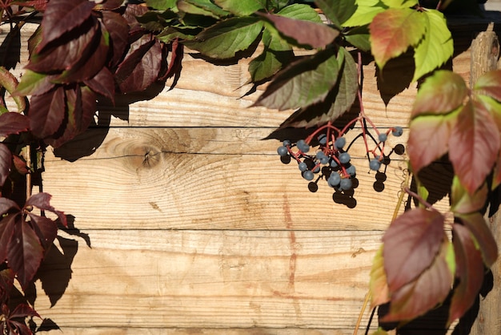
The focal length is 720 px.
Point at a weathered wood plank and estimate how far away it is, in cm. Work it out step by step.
Position in the image: (209, 186)
Opposite edges: (42, 176), (446, 199)
Size in pixels = sqrt((446 - 42)**2 + (199 - 176)**2) = 405 px
Real size ~ 33.2 cm
Depth = focal length * real size / size in pixels = 720 * 33.2 / 405 = 59.0 cm
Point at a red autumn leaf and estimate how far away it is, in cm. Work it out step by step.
Position in the image: (465, 272)
Opposite edges: (460, 316), (466, 228)
Size in pixels = sqrt((466 - 460)**2 + (316 - 228)**2) = 88 px
Real size ~ 6.1 cm
Depth = focal length * real size / size in pixels = 720 * 6.1 / 88 = 49.9 cm
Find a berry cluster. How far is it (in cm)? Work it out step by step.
Position in the image: (333, 155)
Opposite edges: (282, 156), (402, 132)
Size in pixels = sqrt((402 - 282)**2 + (156 - 132)**2) = 122 px
Real size ~ 9.7 cm
Depth = focal length * real size / size in pixels = 720 * 9.7 / 122 = 57.2 cm
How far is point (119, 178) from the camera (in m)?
0.596
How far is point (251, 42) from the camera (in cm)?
57.1
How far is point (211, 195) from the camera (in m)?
0.594
